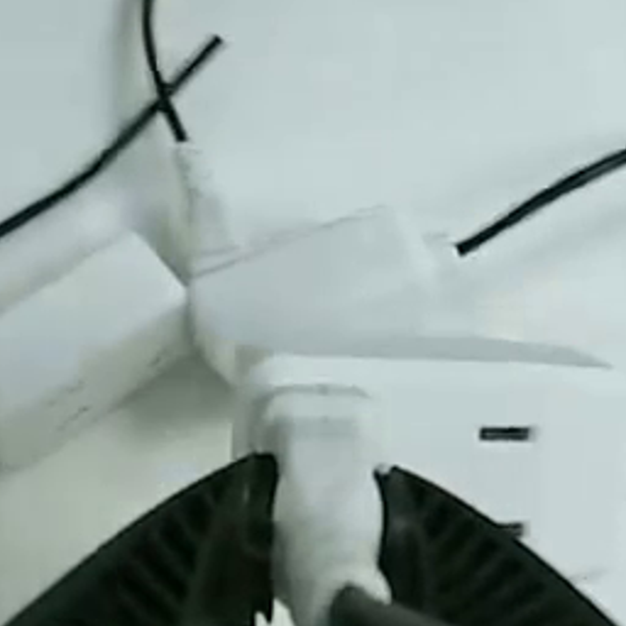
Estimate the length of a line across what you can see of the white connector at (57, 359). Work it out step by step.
Actual span ≈ 2.9 cm
Edge pixels: (19, 304), (97, 416)
Span in pixels = √((97 - 19)² + (416 - 304)²) = 136 px
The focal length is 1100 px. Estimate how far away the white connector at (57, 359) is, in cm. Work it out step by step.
Distance from the camera = focal length · actual span / span in pixels = 1100 · 2.9 / 136 = 23.5 cm
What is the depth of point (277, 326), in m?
0.23
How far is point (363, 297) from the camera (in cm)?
22.6
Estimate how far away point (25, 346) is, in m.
0.23
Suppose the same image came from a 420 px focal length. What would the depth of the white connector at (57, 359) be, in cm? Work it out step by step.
Distance from the camera = focal length · actual span / span in pixels = 420 · 2.9 / 136 = 9.0 cm
